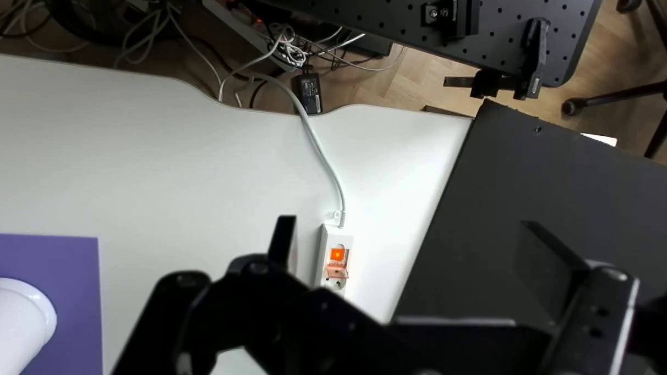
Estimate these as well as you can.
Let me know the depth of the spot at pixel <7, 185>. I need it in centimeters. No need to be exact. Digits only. 55
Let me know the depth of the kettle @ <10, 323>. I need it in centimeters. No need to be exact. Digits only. 54
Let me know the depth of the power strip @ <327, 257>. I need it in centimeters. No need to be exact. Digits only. 64
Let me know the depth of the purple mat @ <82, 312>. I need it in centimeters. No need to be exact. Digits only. 63
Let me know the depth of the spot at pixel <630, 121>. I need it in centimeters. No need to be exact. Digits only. 184
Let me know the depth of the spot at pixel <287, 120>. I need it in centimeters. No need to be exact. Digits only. 60
